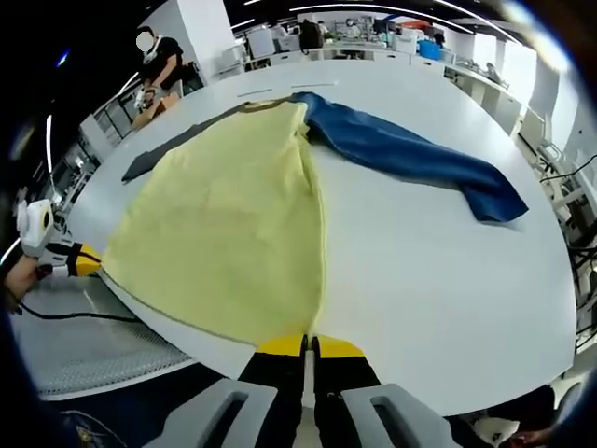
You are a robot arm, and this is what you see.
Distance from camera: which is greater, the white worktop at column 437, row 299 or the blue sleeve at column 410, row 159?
The blue sleeve.
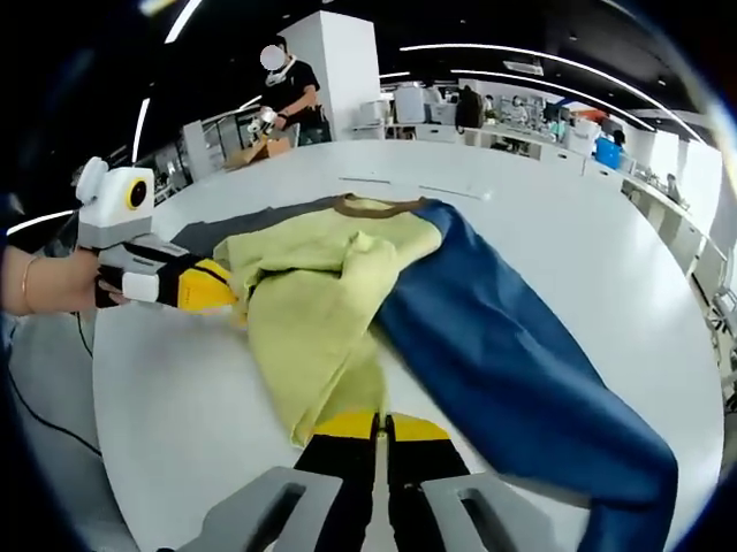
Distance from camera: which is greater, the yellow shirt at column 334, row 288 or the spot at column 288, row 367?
The yellow shirt at column 334, row 288.
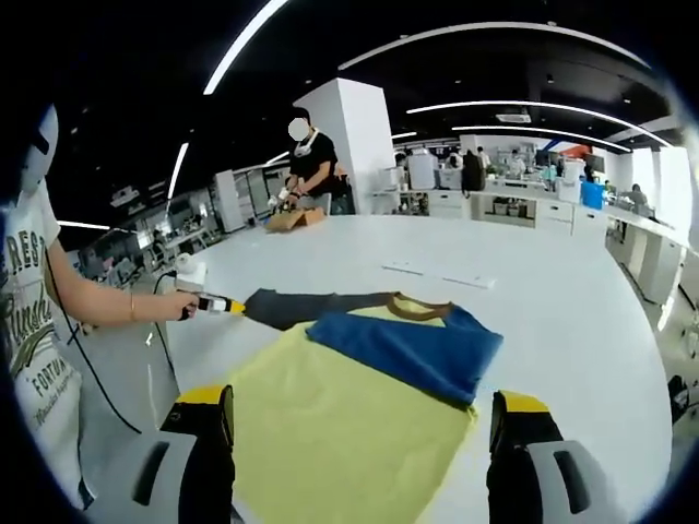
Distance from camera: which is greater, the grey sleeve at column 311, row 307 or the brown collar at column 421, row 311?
The grey sleeve.
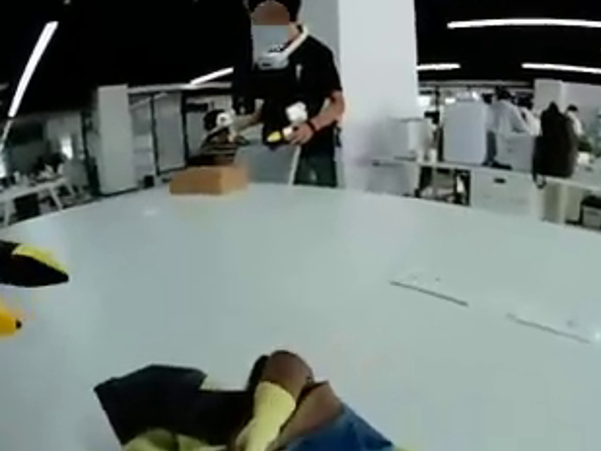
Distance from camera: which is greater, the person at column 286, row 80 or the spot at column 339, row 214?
The person at column 286, row 80.
